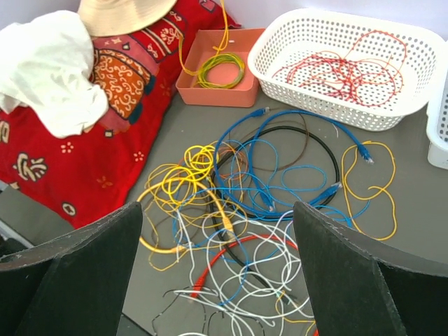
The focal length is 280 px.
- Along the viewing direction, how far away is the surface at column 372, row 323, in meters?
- Its depth is about 0.073 m.
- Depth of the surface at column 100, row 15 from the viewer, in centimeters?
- The depth is 60.5 cm.
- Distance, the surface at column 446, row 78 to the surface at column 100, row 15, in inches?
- Roughly 27.8 in in a straight line.
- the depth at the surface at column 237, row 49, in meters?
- Approximately 0.730 m.
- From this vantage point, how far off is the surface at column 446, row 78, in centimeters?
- I'd say 48.3 cm.
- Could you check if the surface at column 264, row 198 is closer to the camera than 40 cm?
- no
